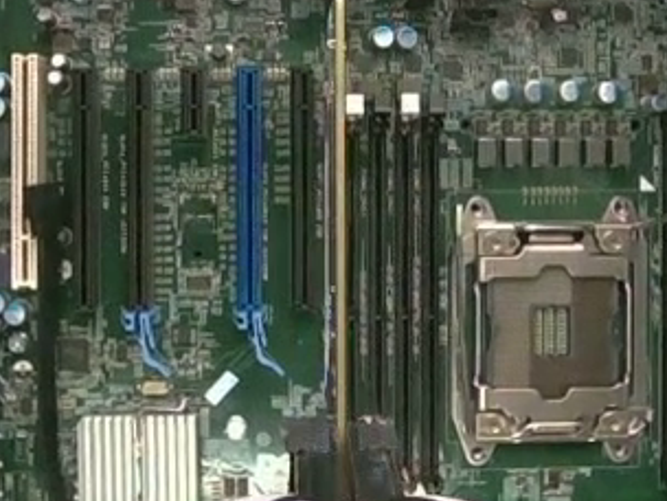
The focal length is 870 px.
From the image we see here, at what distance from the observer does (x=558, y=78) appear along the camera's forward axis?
33.3 centimetres

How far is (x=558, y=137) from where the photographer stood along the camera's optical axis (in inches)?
13.17

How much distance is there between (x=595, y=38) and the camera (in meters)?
0.333

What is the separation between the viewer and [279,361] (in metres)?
0.336

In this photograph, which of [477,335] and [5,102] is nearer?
[5,102]

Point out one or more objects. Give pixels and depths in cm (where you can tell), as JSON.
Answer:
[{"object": "CPU socket", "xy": [551, 328], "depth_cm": 34.0}, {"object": "ram", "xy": [338, 231]}]

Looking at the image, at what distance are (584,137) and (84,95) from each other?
191 millimetres

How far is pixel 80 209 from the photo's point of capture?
12.40 inches

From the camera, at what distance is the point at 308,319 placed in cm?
33.5

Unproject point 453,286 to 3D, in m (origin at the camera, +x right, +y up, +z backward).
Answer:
(0.046, -0.013, -0.336)

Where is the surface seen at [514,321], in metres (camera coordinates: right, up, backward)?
(0.069, -0.027, -0.339)

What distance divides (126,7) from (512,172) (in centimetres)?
16.1

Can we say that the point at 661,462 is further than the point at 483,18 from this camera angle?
Yes

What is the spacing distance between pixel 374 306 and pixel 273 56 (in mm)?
103

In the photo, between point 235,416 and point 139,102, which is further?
point 235,416

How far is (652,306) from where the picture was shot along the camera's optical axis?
1.132 ft

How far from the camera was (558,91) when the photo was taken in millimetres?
329

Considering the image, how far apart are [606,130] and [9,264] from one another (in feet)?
0.765
